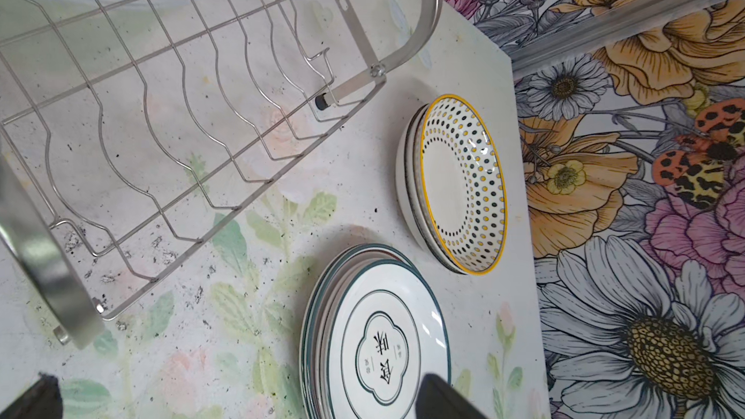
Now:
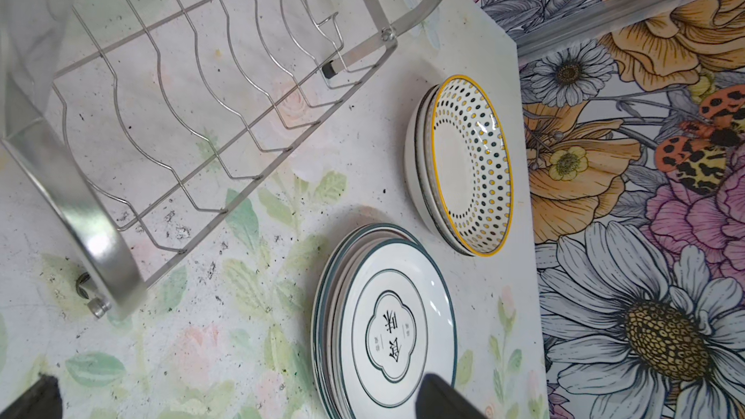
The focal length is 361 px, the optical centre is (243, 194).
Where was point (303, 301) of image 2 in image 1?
[293, 323]
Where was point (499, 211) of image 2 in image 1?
[493, 228]
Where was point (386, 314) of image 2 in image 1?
[377, 336]
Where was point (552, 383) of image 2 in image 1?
[556, 401]
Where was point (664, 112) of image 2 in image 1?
[660, 125]
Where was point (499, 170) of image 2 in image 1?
[492, 186]
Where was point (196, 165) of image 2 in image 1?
[179, 193]
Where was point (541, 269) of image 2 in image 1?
[541, 284]
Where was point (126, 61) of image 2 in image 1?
[114, 92]
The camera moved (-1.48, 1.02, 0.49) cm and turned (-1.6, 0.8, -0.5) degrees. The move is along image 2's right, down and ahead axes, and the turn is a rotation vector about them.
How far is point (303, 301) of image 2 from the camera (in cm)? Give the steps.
Match in image 1: (293, 323)
Lens distortion: small, but non-square pixels can throw off triangulation
Estimated depth ~ 33.2 cm
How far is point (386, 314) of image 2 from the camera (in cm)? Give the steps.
Match in image 1: (377, 336)
Lens distortion: small, but non-square pixels can throw off triangulation
Estimated depth ~ 35.3 cm
